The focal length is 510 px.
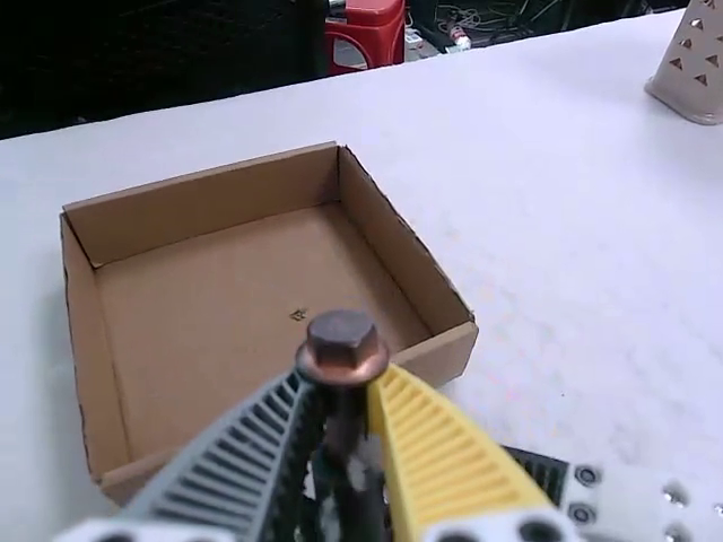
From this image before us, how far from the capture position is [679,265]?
29.9 cm

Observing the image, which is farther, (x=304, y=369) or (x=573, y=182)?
(x=573, y=182)

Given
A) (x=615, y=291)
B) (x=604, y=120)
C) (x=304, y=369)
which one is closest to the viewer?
(x=304, y=369)

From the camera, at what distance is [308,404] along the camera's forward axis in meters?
0.110

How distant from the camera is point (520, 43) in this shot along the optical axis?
477 mm

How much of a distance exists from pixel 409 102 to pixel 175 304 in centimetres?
24.7

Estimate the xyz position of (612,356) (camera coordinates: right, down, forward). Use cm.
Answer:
(12.6, 4.3, 25.9)

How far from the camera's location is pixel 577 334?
267 mm

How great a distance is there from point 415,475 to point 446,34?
1717mm

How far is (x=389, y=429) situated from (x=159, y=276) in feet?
0.723

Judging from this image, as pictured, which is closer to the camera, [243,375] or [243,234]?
[243,375]

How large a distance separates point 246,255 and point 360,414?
0.641 ft

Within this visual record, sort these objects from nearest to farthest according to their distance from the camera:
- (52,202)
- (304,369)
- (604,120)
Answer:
(304,369)
(52,202)
(604,120)

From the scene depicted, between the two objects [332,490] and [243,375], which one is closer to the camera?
[332,490]

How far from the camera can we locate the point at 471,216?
1.064ft

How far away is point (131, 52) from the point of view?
0.649m

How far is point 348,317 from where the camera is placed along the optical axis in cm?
11.9

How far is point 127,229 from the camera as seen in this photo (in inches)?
11.13

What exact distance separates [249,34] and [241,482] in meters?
0.730

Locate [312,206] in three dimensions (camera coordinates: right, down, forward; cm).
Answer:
(-3.3, -4.2, 32.7)

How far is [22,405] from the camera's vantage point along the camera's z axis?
0.789 feet

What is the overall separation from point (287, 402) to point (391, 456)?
26 millimetres

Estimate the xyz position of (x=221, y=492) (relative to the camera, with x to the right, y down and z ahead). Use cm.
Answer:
(-2.4, 3.7, 8.6)
